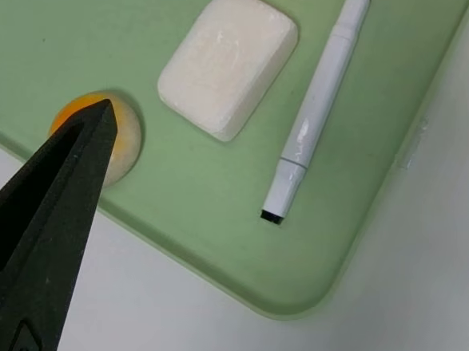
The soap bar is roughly 6.2 centimetres across.
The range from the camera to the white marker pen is 30.7 centimetres.
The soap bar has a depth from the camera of 31.8 centimetres.
